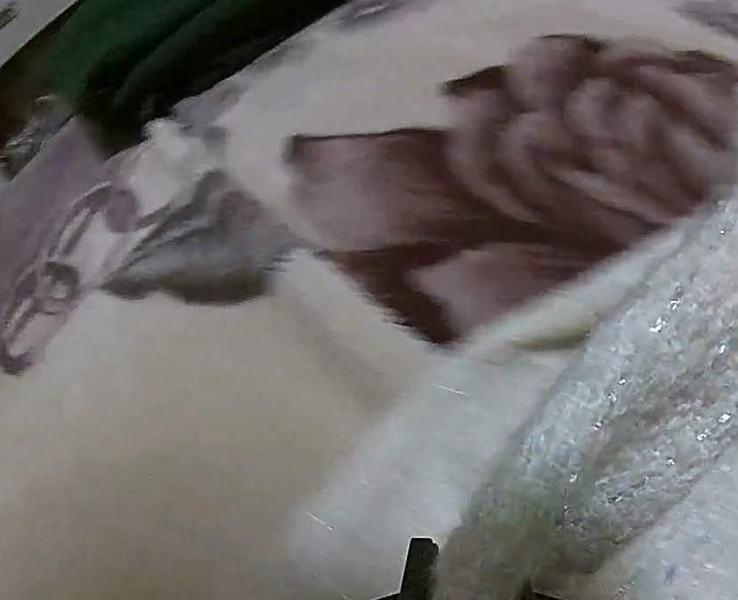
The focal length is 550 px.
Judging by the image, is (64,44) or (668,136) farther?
(64,44)

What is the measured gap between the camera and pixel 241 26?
498 mm

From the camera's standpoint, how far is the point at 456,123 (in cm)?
37.3

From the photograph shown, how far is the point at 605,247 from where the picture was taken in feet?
0.949

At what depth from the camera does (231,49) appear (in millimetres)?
513

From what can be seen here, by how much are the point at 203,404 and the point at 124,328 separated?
10.7cm

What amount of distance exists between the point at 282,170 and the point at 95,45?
0.289m

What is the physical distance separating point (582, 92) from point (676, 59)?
111 millimetres

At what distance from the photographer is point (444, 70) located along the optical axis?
418 millimetres

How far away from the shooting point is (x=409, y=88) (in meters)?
0.413

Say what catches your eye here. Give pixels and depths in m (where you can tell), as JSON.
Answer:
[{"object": "floral bedspread", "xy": [547, 159], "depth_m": 0.334}, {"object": "white fuzzy knit garment", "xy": [704, 375]}]

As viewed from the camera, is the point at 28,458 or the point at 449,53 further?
the point at 449,53

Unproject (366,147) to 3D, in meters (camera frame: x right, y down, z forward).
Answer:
(-0.004, -0.109, 0.381)

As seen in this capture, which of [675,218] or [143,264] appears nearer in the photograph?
[675,218]

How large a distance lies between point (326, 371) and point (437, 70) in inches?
10.88

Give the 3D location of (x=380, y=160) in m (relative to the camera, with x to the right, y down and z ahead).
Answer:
(0.006, -0.096, 0.368)

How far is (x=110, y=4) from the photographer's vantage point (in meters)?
0.504

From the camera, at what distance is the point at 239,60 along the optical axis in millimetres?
526
